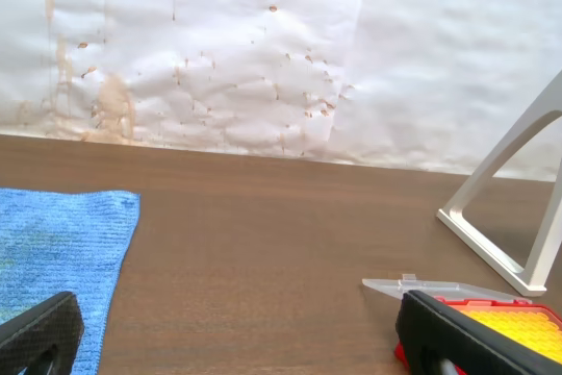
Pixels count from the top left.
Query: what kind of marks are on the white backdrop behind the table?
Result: brownish stains and drips
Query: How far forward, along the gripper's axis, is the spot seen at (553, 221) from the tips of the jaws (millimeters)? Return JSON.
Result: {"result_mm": 267}
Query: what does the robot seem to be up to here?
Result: unclear, maybe tidying or wiping the table
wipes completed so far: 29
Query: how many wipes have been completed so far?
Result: 29 wipes have been completed so far.
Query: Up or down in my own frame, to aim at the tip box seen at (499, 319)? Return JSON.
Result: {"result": "down"}
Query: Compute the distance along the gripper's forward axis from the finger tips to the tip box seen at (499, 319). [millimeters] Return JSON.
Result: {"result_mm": 137}
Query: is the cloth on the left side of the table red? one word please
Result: blue
